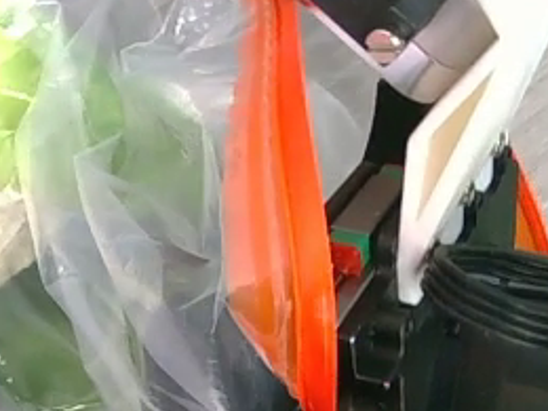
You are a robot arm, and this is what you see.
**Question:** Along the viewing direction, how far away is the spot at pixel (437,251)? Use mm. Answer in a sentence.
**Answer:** The spot at pixel (437,251) appears at a camera distance of 146 mm.

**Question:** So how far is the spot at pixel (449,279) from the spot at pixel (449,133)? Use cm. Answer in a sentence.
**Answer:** As the crow flies, the spot at pixel (449,279) to the spot at pixel (449,133) is 2.6 cm.

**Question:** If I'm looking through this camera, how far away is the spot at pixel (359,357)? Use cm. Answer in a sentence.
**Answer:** From the viewpoint of this photo, the spot at pixel (359,357) is 13.5 cm away.

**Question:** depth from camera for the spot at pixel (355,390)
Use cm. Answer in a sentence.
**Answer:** The range from the camera to the spot at pixel (355,390) is 13.8 cm.

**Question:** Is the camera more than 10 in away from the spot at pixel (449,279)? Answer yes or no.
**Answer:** no

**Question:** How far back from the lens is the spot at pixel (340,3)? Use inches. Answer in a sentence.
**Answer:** The spot at pixel (340,3) is at a depth of 5.1 in.

